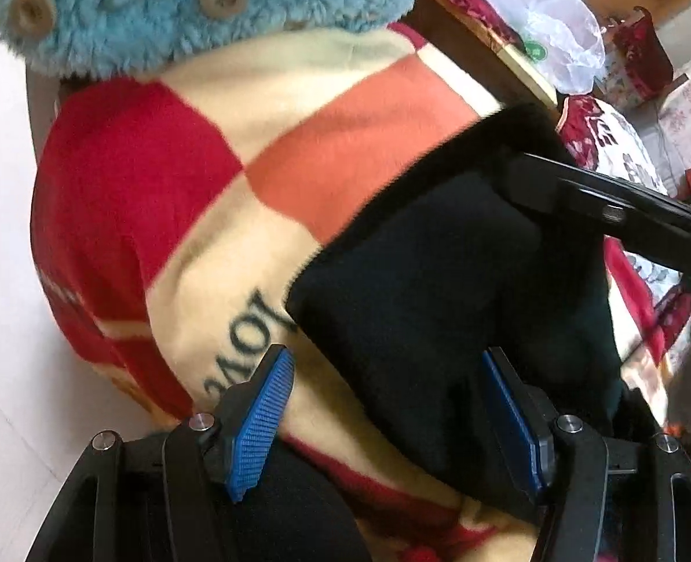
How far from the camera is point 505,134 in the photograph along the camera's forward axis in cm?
11.9

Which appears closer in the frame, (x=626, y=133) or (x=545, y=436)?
(x=545, y=436)

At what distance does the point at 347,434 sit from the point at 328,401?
0.054 ft

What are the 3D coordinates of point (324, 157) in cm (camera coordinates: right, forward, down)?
(-1.2, 18.1, -6.5)

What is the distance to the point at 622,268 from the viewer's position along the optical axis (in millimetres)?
380

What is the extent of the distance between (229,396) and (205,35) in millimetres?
171

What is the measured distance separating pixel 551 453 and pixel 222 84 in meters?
0.194

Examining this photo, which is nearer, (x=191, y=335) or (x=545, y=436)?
(x=545, y=436)

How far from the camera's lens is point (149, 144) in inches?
4.92

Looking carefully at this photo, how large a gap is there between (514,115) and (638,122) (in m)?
1.751

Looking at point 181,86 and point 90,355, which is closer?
point 181,86

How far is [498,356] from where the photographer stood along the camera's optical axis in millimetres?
101

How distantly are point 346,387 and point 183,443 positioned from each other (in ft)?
0.270

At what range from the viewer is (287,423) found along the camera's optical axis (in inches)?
5.24

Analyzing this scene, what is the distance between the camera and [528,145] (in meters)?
0.120

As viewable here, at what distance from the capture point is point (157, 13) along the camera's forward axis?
11.5 centimetres

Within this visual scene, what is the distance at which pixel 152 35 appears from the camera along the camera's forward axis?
0.123m

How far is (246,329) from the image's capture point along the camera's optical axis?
0.437ft

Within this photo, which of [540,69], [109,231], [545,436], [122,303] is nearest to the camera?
[545,436]

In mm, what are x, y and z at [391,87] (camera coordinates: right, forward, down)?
(32, 242, -147)

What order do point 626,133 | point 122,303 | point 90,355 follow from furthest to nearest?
point 626,133, point 90,355, point 122,303

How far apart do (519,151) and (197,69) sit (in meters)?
0.155

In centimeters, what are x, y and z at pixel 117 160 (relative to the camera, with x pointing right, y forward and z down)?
(-9.5, 11.9, -4.7)
